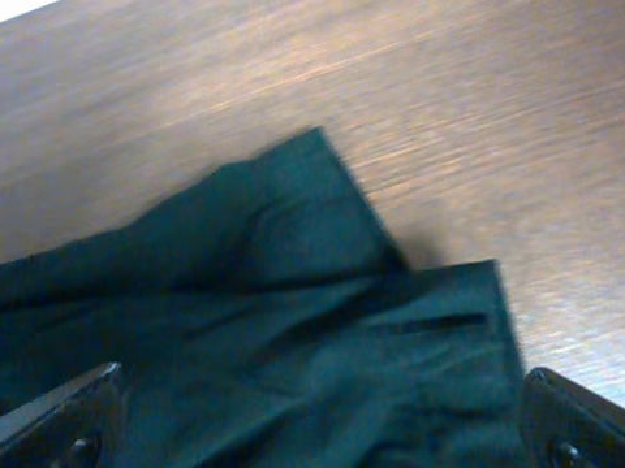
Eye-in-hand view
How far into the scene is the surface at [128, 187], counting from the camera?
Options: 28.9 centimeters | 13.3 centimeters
28.9 centimeters
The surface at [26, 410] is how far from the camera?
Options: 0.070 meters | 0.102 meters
0.070 meters
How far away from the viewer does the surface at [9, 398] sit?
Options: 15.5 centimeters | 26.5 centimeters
26.5 centimeters
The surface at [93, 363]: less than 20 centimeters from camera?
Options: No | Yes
No
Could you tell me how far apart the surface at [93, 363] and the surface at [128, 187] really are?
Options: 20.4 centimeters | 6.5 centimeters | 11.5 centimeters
11.5 centimeters
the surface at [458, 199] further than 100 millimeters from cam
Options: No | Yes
Yes
